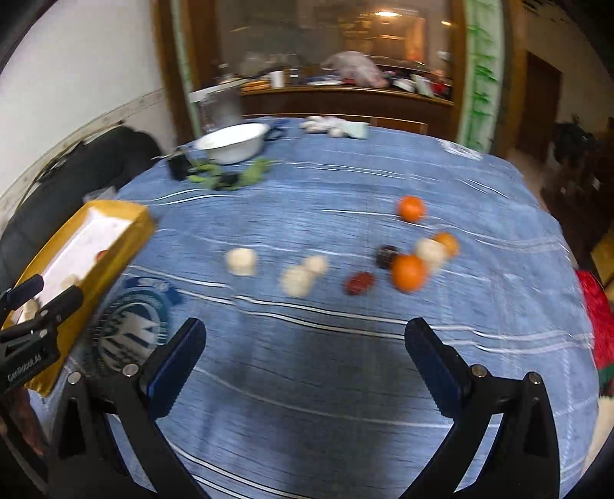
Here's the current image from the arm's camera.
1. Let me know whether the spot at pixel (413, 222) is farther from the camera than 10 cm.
Yes
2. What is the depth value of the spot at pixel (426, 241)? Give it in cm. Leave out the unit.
21.0
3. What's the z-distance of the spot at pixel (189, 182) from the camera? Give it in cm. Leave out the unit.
38.8
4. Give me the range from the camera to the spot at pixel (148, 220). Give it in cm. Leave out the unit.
28.5
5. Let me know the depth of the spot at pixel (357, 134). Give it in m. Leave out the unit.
0.479
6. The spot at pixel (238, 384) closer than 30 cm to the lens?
Yes
